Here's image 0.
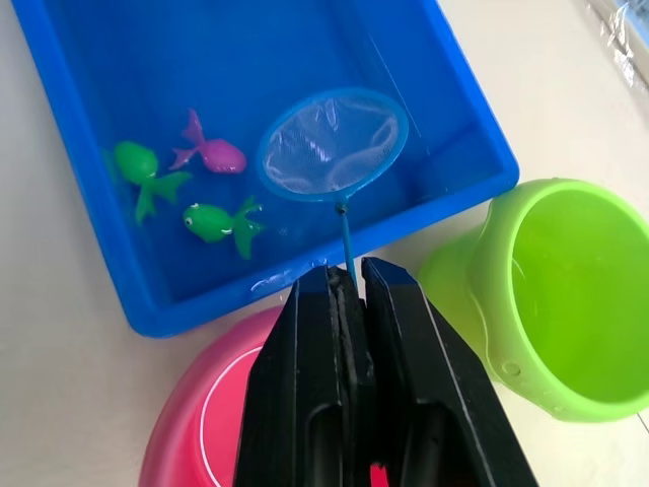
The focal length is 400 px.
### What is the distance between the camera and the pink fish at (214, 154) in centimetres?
About 21.0 centimeters.

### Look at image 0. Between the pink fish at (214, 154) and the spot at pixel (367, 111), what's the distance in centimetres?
They're about 8.4 centimeters apart.

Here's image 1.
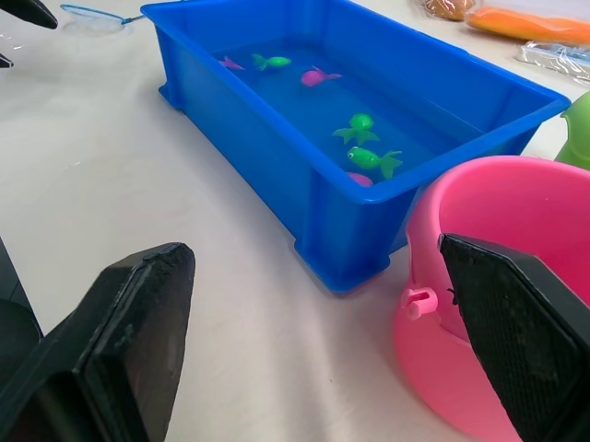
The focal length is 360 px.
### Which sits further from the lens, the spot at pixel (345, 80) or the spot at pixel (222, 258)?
The spot at pixel (345, 80) is more distant.

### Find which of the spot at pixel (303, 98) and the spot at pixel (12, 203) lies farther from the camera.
The spot at pixel (303, 98) is farther.

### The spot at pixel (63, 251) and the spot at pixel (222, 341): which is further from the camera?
It would be the spot at pixel (63, 251).

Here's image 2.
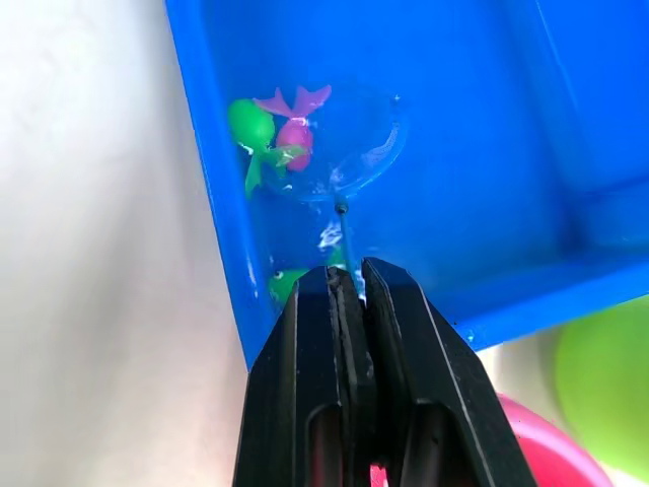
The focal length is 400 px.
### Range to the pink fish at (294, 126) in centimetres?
Depth: 17.7 centimeters.

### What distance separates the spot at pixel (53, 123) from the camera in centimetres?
Roughly 18.0 centimeters.

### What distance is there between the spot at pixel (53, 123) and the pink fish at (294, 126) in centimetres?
~11.1 centimeters

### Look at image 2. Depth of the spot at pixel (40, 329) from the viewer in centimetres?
Looks like 16.5 centimeters.

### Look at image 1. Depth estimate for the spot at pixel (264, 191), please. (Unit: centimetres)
Looks like 25.8 centimeters.

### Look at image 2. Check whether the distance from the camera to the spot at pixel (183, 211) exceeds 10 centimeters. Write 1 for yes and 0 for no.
1

